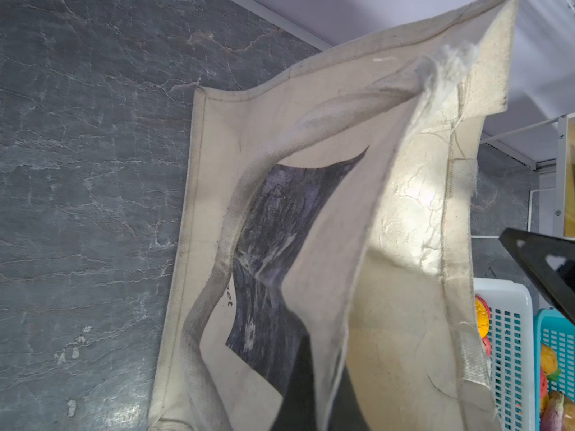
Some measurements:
**Need depth of the spot at pixel (95, 216) from the camera. Use metres.**
0.279 m

**Along the viewing direction, how far away is the spot at pixel (173, 262)? Use metres.**
0.299 m

**How far is the spot at pixel (222, 246) from me, looking through this camera? Use metres.**
0.311 m

**How far would I have to move to get from the spot at pixel (45, 258) to the spot at pixel (173, 262) in a straight line? Use metres.**
0.109 m

**What is the Euclidean distance between the spot at pixel (95, 216) and the spot at pixel (80, 47)? Use metres.**
0.171 m

**The spot at pixel (222, 246) to the spot at pixel (78, 307), how far? Use metres.**
0.146 m

